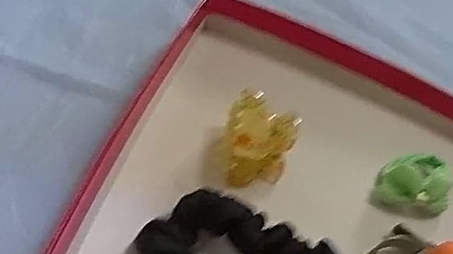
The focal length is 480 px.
In a mirror-image copy of this photo, is the black scrunchie to the left or right of the yellow clip?
Answer: right
If you're looking at the yellow clip in the image and want to look at the black scrunchie next, which way do you shift your gaze, right or left?
Answer: left
Starting at the middle of the photo, does the path to the red-rimmed tray at (100, 181) head away from or towards the right border?
Answer: away from
If someone viewed this photo upside down, would the yellow clip look lower than the black scrunchie to them?
Answer: yes
To put the red-rimmed tray at (100, 181) at the image centre by turning the camera, should the camera turn left or right?
Answer: left
